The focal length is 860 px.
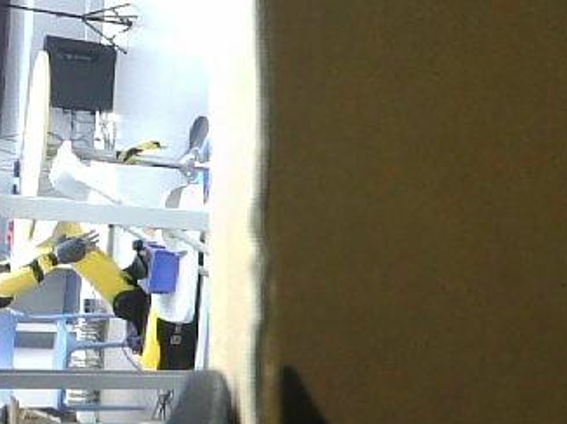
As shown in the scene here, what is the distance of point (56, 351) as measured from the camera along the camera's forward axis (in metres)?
5.139

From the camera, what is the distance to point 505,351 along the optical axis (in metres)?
0.134

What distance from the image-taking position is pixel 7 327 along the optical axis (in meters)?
4.934

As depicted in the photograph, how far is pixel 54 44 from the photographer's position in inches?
230.72

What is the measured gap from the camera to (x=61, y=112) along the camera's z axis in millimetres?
5915

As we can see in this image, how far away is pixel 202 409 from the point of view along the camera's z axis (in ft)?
0.335
